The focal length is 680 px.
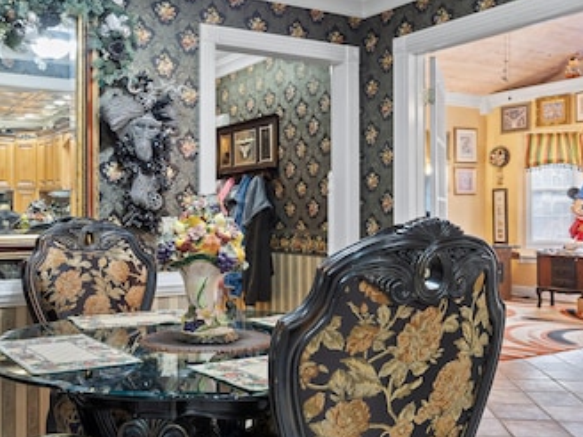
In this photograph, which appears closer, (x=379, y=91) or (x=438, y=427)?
(x=438, y=427)

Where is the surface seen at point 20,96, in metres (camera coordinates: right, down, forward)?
(-1.24, -0.56, 3.04)

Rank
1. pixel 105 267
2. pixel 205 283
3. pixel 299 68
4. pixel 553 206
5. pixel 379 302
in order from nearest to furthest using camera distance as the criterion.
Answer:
pixel 379 302 → pixel 205 283 → pixel 105 267 → pixel 299 68 → pixel 553 206

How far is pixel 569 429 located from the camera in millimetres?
3877

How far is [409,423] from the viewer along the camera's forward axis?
50.5 inches

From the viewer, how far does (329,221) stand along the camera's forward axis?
446 cm

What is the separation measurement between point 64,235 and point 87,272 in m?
0.19

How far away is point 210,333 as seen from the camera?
1.97m

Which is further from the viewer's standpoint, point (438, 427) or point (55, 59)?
point (55, 59)

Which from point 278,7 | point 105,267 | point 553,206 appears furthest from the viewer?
point 553,206

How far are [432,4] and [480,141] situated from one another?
657 centimetres

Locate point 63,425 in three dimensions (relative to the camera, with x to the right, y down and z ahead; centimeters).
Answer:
(-84, 76, 242)

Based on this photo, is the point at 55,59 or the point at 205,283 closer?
the point at 205,283

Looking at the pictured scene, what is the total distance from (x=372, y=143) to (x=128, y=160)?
5.12 ft

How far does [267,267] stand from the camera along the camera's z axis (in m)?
5.38

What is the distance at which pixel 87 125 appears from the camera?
10.5 ft

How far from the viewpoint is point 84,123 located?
10.5ft

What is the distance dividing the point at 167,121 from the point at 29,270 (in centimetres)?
115

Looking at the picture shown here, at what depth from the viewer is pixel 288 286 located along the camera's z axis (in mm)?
5230

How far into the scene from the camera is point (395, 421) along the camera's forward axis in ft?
4.14

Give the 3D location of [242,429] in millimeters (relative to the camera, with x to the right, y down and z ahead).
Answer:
(-160, 680, 2189)

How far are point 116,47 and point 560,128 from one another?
7.52 meters

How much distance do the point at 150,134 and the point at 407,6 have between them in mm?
1705
